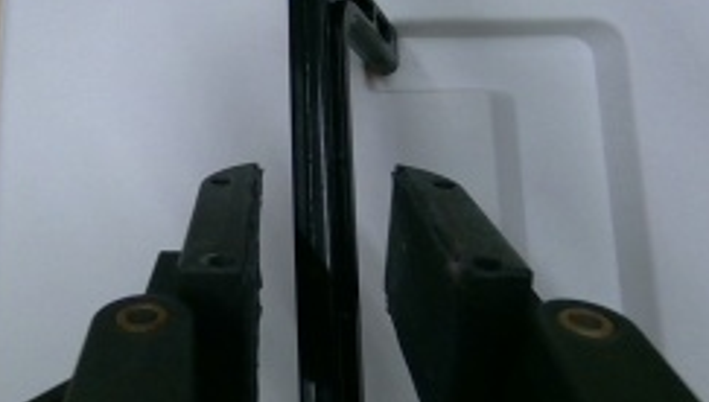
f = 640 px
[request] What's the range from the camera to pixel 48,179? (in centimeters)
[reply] 12.9 cm
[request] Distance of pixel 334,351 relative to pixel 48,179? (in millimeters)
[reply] 81 mm
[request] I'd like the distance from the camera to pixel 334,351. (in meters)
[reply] 0.085 m
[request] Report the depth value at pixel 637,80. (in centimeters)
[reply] 15.3 cm
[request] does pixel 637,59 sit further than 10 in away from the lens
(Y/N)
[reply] N
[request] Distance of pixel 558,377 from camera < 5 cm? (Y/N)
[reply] N
